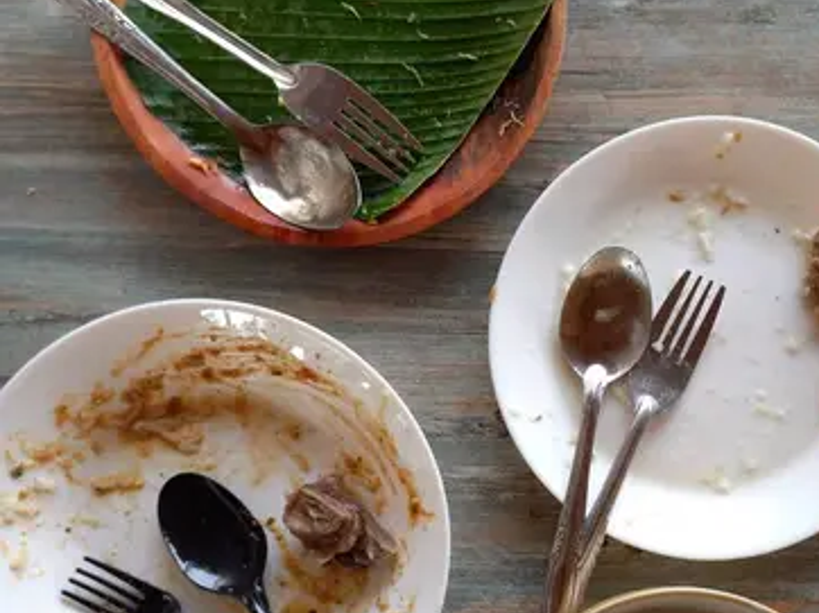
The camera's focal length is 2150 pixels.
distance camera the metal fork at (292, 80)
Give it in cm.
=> Roughly 91.2 cm
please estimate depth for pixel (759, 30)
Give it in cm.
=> Roughly 95.9 cm
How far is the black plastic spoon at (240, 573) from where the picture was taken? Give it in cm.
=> Roughly 92.4 cm
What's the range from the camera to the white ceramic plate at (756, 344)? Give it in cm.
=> Roughly 94.2 cm
